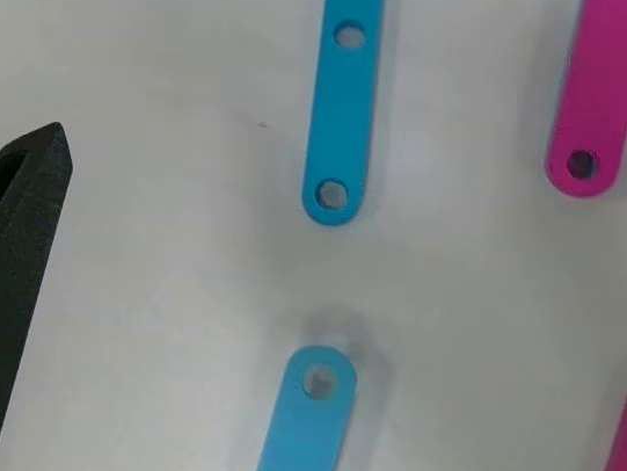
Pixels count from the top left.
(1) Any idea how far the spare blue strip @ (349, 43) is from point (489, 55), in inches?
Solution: It comes to 1.7 in.
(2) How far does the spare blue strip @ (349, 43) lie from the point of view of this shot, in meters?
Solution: It's 0.234 m away.
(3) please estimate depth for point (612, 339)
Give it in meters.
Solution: Its depth is about 0.217 m.
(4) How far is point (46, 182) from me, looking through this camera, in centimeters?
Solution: Its depth is about 11.5 cm.
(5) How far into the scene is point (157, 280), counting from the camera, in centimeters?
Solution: Estimated at 23.1 cm.
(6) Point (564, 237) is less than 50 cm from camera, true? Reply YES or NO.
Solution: YES
